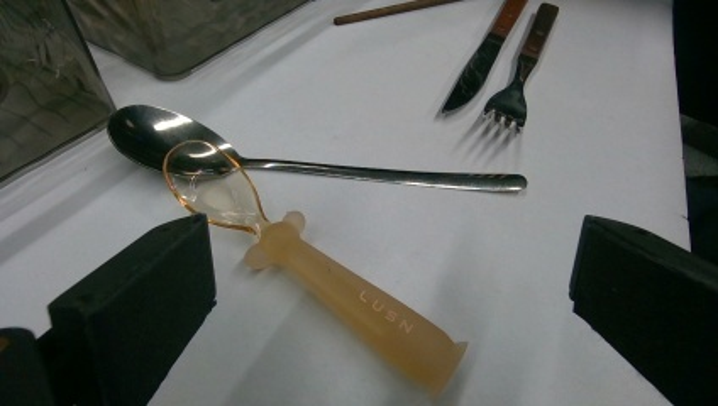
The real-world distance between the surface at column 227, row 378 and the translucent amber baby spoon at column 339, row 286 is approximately 0.04 meters.
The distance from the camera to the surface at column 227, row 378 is 0.11 meters.
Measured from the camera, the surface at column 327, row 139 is 0.18 meters away.
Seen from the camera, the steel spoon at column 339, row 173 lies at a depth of 0.17 meters.
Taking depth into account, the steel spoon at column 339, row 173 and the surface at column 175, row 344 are 0.11 meters apart.
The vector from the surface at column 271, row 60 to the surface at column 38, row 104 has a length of 0.12 meters.
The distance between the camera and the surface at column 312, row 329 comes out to 0.13 meters.
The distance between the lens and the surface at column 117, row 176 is 0.15 meters.
